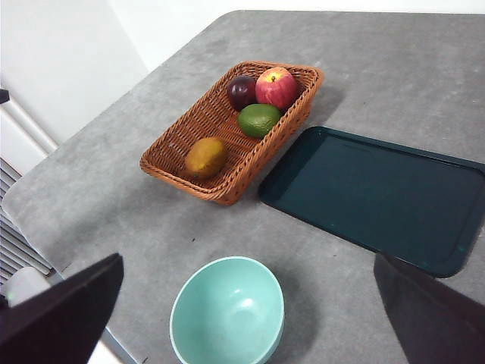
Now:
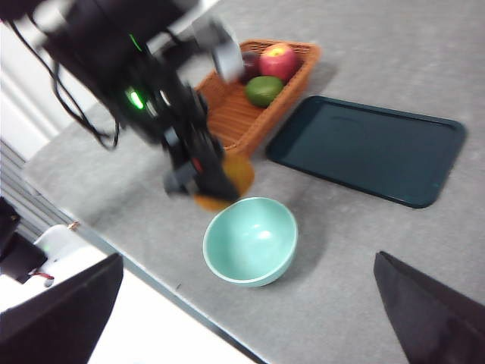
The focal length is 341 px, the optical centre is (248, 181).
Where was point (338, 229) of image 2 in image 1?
[338, 299]
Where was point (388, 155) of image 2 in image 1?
[401, 204]
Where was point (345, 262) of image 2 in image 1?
[345, 347]
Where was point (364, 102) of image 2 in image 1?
[374, 136]
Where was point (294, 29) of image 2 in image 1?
[298, 48]
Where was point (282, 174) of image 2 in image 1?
[275, 221]
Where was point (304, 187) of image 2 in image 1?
[300, 239]
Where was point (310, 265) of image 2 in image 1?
[302, 346]
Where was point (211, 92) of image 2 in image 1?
[202, 120]
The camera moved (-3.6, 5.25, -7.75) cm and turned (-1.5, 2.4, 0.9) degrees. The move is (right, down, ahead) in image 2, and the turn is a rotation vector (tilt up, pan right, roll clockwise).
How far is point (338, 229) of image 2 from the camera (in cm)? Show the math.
Match in image 1: (338, 299)
Lens distortion: small
Corrected for the turn = (338, 299) rotated by (1.5, -2.4, -0.9) degrees = (324, 287)
Parallax in y = 287 - 229 = 58 px
Pixels from centre = 287 - 181 = 106 px
Depth = (focal length · move down - pixels from centre · move ahead) / parallax = (341 · 5.25 - 106 · (-7.75)) / 58 = (1790.25 - (-821.5)) / 58 = 2611.75 / 58 = 45.0 cm
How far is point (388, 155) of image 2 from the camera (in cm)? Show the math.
Match in image 1: (401, 204)
Lens distortion: small
Corrected for the turn = (401, 204) rotated by (1.5, -2.4, -0.9) degrees = (384, 192)
Parallax in y = 192 - 155 = 37 px
Pixels from centre = 192 - 181 = 11 px
Depth = (focal length · move down - pixels from centre · move ahead) / parallax = (341 · 5.25 - 11 · (-7.75)) / 37 = (1790.25 - (-85.25)) / 37 = 1875.5 / 37 = 50.7 cm
